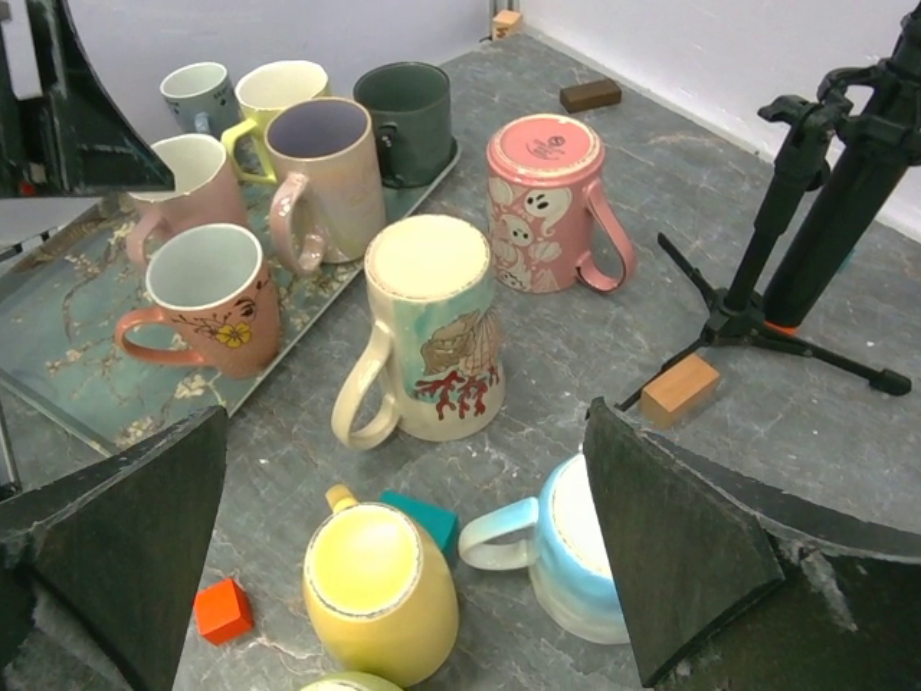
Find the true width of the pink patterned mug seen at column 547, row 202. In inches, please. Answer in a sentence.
A gripper closing on the pink patterned mug seen at column 547, row 202 needs an opening of about 3.4 in.

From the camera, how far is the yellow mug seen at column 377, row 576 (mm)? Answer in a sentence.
From the viewpoint of this photo, the yellow mug seen at column 377, row 576 is 287 mm away.

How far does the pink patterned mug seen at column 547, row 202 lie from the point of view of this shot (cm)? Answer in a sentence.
The pink patterned mug seen at column 547, row 202 is at a depth of 44.3 cm.

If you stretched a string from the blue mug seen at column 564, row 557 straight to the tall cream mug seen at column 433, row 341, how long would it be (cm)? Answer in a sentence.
The blue mug seen at column 564, row 557 and the tall cream mug seen at column 433, row 341 sit about 13.8 cm from each other.

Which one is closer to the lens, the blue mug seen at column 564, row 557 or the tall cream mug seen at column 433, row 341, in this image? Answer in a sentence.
Comparing the blue mug seen at column 564, row 557 and the tall cream mug seen at column 433, row 341, the smaller distance from the camera belongs to the blue mug.

